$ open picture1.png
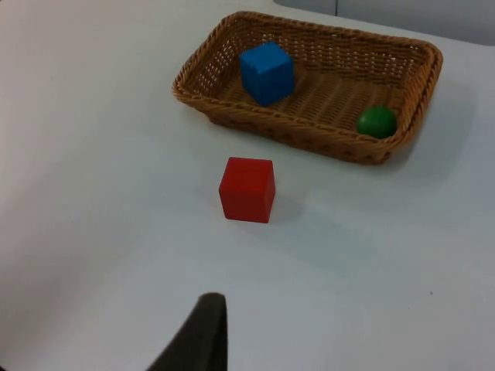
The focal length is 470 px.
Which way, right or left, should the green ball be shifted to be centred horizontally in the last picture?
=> left
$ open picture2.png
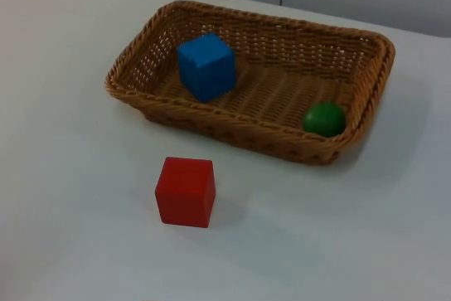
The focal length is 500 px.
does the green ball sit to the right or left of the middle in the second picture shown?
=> right
